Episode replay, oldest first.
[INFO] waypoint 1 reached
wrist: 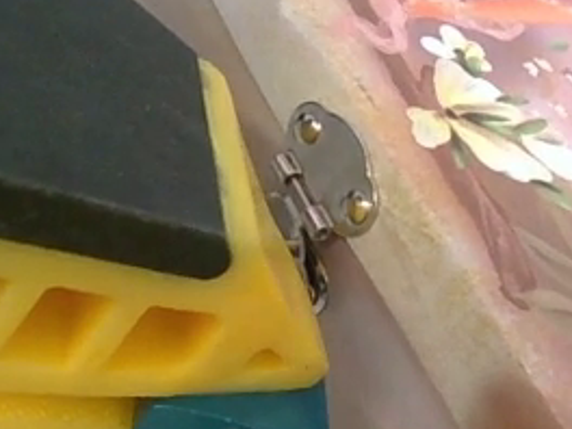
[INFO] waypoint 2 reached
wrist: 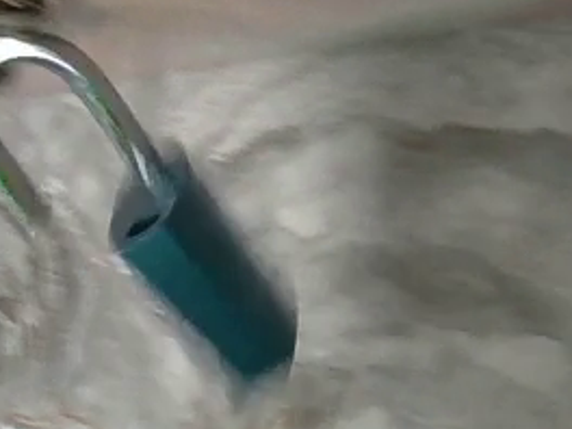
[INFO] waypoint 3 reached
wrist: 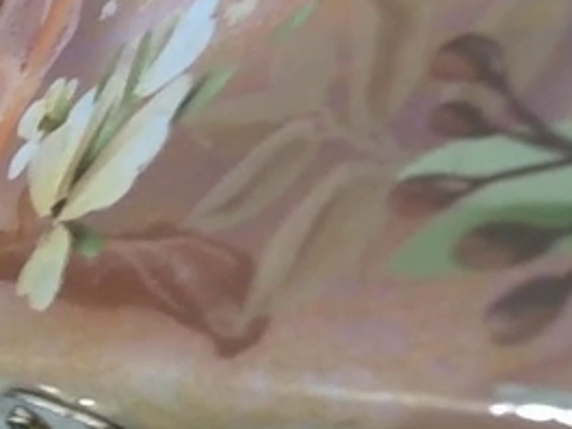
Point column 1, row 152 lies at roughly 99 mm from the camera.
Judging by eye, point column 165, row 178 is 71 mm from the camera.
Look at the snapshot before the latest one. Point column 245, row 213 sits 148 mm from the camera.
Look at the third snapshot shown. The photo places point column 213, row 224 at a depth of 63 mm.
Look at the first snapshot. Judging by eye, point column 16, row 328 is 74 mm from the camera.
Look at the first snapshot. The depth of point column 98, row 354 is 79 mm.
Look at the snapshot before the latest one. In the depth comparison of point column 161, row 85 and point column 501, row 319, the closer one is point column 501, row 319.
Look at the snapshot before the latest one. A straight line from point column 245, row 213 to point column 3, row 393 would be 99 mm long.
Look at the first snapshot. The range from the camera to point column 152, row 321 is 86 mm.
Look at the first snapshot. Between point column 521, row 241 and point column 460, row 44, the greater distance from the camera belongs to point column 460, row 44.
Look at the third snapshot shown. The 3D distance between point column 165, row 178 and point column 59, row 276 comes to 14 mm.
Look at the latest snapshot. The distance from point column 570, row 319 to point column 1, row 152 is 76 mm.
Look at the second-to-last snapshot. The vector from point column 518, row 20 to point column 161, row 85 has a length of 76 mm.
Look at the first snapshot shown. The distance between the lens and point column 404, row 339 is 121 mm.
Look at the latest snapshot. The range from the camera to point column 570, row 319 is 42 mm.
